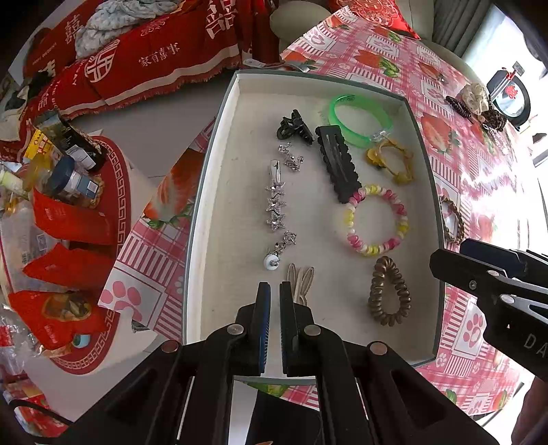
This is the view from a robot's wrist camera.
Is the spot at pixel (349,104) more remote from the camera than the silver star clip at (276,202)?
1: No
2: Yes
-> 2
What's the depth to the black snap clip at (337,164)?
1: 37.2 centimetres
2: 18.3 centimetres
-> 2
Quick one: depth of the beige clip at (301,281)?
1: 4.4 centimetres
2: 16.6 centimetres
3: 2.2 centimetres
4: 8.5 centimetres
-> 2
Quick one: the spot at pixel (376,259) or the spot at pixel (191,369), which is farther out from the camera?
1: the spot at pixel (191,369)
2: the spot at pixel (376,259)
-> 2
Not the pixel distance, the real one: how far is the beige clip at (301,281) from the black snap clip at (337,164)?
1: 74.3 centimetres
2: 11.0 centimetres
3: 39.3 centimetres
4: 20.8 centimetres
-> 2
Check which of the spot at pixel (153,134) and the white tray at (219,178) is farther from the camera.
1: the spot at pixel (153,134)
2: the white tray at (219,178)
-> 1
